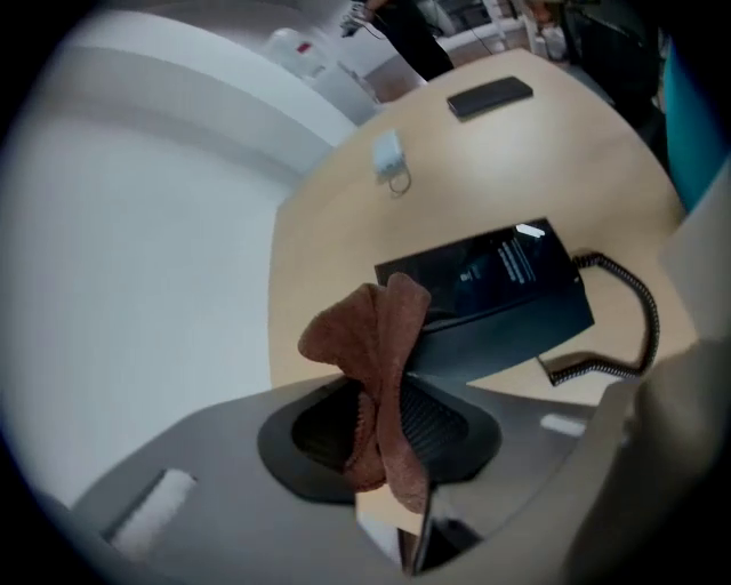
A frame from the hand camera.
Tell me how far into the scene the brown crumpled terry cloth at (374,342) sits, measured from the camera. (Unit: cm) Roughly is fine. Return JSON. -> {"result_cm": 10}
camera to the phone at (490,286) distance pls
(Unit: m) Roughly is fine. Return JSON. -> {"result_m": 0.12}
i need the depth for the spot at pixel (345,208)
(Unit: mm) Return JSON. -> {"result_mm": 360}
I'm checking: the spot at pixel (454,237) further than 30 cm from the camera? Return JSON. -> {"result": false}
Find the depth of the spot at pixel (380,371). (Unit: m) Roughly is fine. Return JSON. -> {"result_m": 0.10}
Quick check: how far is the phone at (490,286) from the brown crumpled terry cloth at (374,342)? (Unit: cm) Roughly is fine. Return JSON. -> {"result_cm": 10}
